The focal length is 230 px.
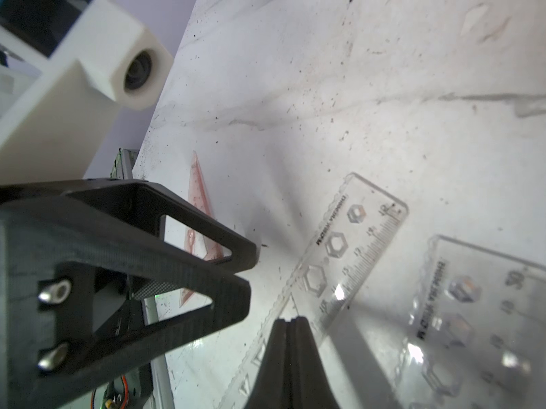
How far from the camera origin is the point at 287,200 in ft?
0.448

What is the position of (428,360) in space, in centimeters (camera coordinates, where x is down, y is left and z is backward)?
(5.1, -5.4, -7.7)

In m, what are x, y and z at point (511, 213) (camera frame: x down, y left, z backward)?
(0.003, -0.075, -0.067)

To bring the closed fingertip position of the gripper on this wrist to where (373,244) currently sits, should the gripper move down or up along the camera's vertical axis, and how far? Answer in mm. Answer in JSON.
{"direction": "up", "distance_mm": 33}

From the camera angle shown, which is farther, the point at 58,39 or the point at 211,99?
the point at 211,99

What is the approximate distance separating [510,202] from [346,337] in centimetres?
7.7

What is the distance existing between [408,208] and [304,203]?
0.053m

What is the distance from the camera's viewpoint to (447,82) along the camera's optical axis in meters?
0.084

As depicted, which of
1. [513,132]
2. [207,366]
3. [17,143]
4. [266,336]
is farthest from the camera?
[207,366]

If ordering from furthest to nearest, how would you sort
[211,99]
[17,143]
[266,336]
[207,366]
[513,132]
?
[211,99] → [207,366] → [266,336] → [17,143] → [513,132]

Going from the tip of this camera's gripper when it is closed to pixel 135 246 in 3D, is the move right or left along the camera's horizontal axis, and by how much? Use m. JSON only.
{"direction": "left", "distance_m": 0.053}

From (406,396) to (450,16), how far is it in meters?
0.137

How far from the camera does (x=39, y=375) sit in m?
0.079

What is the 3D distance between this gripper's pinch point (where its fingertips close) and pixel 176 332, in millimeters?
44

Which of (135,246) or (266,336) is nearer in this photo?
(135,246)

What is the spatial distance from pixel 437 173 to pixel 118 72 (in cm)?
13.1

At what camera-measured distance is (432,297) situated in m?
0.079

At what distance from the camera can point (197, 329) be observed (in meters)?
0.092

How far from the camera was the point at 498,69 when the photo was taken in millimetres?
73

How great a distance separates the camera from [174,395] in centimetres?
19.3

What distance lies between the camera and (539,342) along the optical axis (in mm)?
60

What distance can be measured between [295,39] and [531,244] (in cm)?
15.8

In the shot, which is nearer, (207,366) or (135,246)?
(135,246)

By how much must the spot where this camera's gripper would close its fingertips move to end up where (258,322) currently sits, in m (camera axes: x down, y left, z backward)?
(0.017, 0.015, -0.043)

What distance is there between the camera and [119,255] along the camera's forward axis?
79 millimetres

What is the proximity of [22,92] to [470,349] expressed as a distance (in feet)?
0.575

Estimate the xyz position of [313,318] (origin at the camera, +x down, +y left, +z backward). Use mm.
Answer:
(52, -20, -112)
